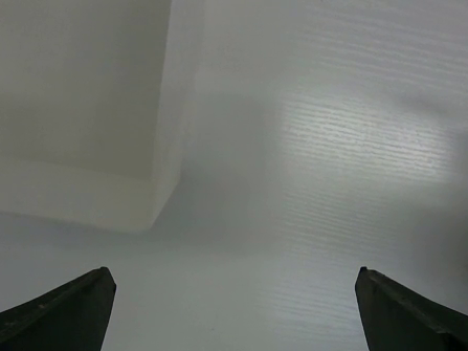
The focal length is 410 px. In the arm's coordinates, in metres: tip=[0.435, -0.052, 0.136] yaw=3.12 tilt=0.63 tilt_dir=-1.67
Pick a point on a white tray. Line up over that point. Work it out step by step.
White tray: at (49, 101)
Where the gripper would land: (229, 208)
Gap right in the image ~ -0.107 m
Gap up in the image ~ 0.069 m
Image right, in the arm's axes = (cos(yaw), sin(yaw)) = (cos(3.12), sin(3.12)) = (-1.000, 0.022)
Image up, in the arm's axes = (-sin(yaw), cos(yaw)) = (-0.022, -1.000)
Move = gap right * image right + gap up * image up = -0.107 * (-1.000, 0.022) + 0.069 * (-0.022, -1.000) = (0.105, -0.071) m
New position = tip + move = (0.435, -0.052) + (0.105, -0.071) = (0.540, -0.123) m
Distance to move = sqrt(0.105**2 + (-0.071)**2) = 0.127 m
Lined up before moving (within 0.02 m)? 0.127 >= 0.02, so no
